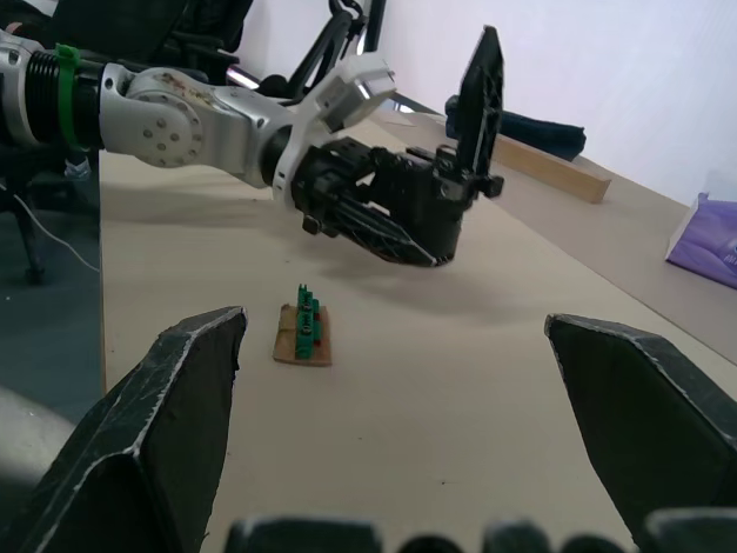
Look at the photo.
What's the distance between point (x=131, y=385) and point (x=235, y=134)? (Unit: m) 0.282 m
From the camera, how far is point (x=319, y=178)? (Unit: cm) 29.7 cm
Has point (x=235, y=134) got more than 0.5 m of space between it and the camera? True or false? false
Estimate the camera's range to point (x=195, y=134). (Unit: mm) 312 mm
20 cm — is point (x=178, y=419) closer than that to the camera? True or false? true
